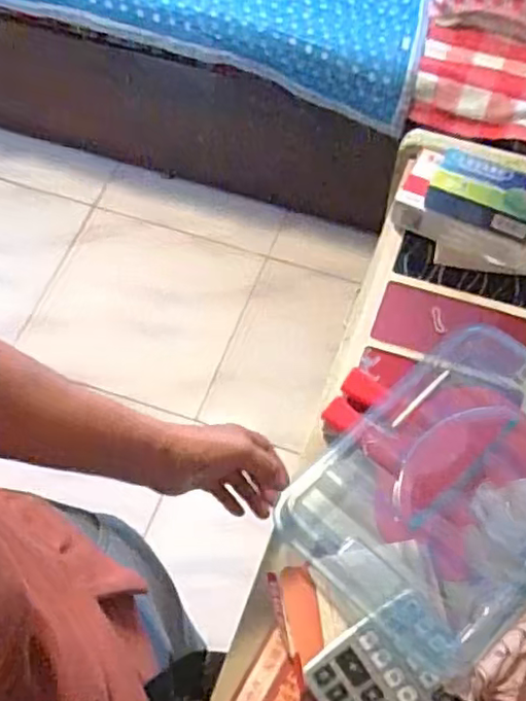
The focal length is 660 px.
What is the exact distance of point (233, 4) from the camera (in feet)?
5.10

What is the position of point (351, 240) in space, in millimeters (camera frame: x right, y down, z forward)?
(251, -288, 1866)

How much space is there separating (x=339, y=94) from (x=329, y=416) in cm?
102.9

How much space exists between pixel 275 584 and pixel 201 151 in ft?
5.07

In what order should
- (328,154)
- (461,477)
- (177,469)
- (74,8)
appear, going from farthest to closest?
(328,154)
(74,8)
(461,477)
(177,469)

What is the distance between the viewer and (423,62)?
145.5cm

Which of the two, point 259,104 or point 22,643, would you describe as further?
point 259,104

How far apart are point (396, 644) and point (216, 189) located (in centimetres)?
163.3

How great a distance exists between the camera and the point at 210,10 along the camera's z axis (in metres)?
1.55

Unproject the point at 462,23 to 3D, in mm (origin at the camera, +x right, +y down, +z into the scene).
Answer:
(419, -659, 1454)

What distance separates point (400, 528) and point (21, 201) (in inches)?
71.05

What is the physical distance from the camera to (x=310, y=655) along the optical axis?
572mm

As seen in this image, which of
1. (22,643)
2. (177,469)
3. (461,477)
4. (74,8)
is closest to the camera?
(22,643)

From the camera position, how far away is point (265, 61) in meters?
1.53

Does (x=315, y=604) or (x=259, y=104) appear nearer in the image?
(x=315, y=604)

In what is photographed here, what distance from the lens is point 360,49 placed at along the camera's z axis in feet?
4.74

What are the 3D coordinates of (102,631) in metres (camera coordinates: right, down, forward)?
(-0.093, 0.166, 0.372)

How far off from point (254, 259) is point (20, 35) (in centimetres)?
78.3

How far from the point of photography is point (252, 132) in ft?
5.95

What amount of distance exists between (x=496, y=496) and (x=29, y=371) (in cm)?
42.9

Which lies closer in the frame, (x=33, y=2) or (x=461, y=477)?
(x=461, y=477)

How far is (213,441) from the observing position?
1.790 feet

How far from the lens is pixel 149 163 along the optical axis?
2.06 m
